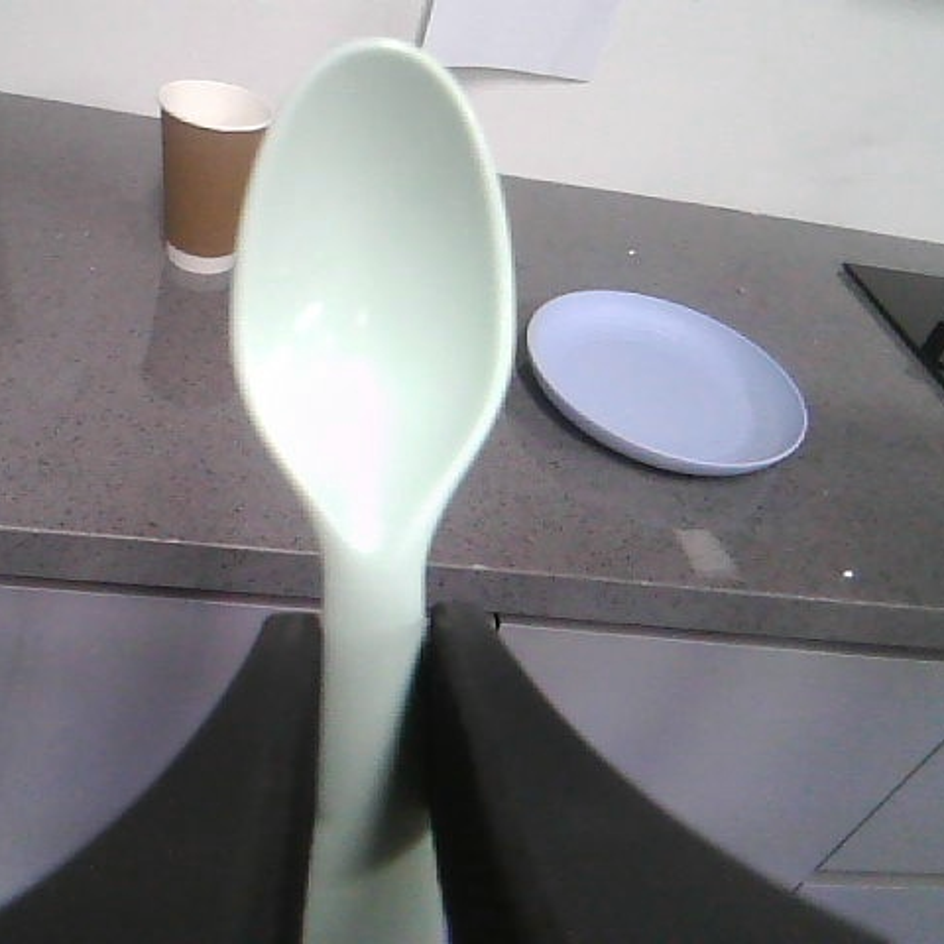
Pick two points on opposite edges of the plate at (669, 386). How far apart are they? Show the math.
Actual span ≈ 22.0 cm
Endpoints: (529, 330), (801, 439)
Span in pixels = √((801 - 529)² + (439 - 330)²) = 293 px
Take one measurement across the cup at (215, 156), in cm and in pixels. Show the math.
Actual span ≈ 14.9 cm
Endpoints: (215, 81), (215, 272)
Span in pixels = 272 - 81 = 191 px
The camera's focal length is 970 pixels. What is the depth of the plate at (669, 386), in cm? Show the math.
Depth = focal length × actual span / span in pixels = 970 × 22.0 / 293 = 72.8 cm
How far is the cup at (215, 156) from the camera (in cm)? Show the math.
Depth = focal length × actual span / span in pixels = 970 × 14.9 / 191 = 75.7 cm
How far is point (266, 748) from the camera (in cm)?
8.5
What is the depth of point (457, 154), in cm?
13.7
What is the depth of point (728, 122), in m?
1.066
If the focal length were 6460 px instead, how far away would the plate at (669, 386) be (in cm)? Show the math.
Depth = focal length × actual span / span in pixels = 6460 × 22.0 / 293 = 485.1 cm
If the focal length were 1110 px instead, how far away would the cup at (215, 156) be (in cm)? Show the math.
Depth = focal length × actual span / span in pixels = 1110 × 14.9 / 191 = 86.6 cm
